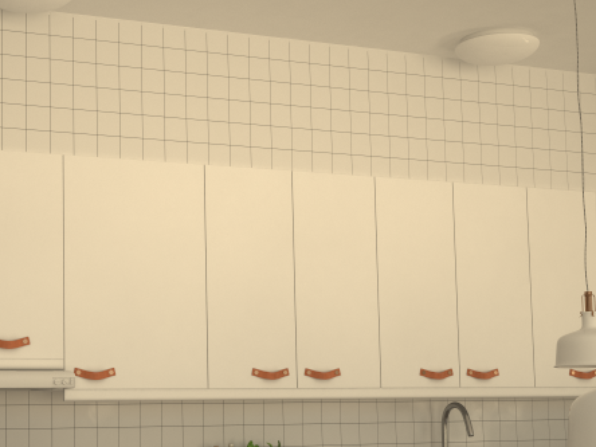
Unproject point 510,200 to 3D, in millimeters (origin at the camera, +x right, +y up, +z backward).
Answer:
(958, 99, -5569)

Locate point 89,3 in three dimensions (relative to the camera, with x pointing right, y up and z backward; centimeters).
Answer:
(-81, 85, -461)

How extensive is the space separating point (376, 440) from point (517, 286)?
944 mm

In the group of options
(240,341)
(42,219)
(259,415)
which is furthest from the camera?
(259,415)

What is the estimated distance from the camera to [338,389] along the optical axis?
501 cm

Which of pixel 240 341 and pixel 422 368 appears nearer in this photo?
pixel 240 341

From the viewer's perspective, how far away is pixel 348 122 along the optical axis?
5.24m

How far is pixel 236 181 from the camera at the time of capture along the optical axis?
493 centimetres

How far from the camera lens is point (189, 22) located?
4889 mm

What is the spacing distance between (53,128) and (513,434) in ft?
8.84

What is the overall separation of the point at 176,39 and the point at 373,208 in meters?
1.12

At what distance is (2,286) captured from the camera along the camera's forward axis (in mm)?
4398

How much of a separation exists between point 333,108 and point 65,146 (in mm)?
1232

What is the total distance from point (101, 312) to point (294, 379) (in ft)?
2.89

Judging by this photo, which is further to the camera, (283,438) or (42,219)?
(283,438)

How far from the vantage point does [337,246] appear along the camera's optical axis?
5.11 meters

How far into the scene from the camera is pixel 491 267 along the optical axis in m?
5.47

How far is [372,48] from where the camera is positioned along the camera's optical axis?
17.6 feet

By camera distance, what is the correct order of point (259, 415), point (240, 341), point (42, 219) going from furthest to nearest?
point (259, 415) > point (240, 341) > point (42, 219)

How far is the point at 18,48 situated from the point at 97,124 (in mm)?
421

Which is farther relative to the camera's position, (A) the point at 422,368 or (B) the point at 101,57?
(A) the point at 422,368

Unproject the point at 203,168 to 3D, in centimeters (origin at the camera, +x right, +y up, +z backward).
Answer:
(-39, 22, -487)

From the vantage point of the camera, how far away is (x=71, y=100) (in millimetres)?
4657
